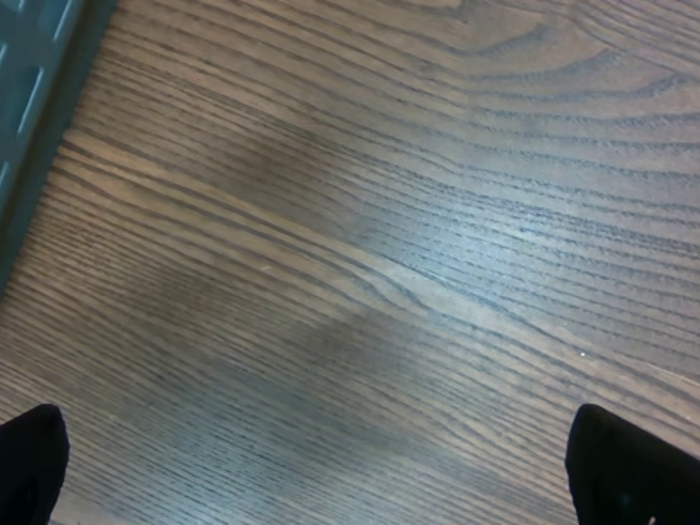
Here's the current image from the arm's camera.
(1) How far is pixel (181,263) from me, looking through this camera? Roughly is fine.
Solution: approximately 212 mm
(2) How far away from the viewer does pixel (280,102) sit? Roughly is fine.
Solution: approximately 211 mm
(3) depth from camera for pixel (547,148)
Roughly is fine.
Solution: approximately 215 mm
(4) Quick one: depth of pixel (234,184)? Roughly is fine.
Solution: approximately 212 mm
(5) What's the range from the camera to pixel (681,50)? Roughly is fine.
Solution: approximately 216 mm
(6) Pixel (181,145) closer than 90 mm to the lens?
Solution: no
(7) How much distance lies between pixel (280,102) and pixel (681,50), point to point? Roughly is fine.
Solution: approximately 175 mm
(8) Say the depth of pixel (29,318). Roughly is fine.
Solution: approximately 211 mm
